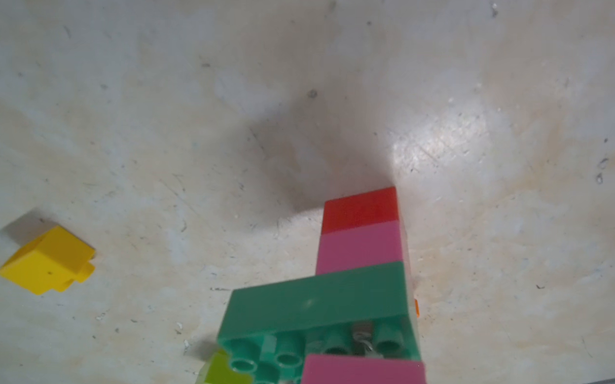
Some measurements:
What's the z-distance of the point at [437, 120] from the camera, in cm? 11.5 cm.
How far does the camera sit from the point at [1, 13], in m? 0.126 m.
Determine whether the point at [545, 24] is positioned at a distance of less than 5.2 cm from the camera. No.
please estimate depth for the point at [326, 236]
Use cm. 11.7 cm.
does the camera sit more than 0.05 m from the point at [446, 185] Yes.
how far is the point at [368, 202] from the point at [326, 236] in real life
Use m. 0.024 m.
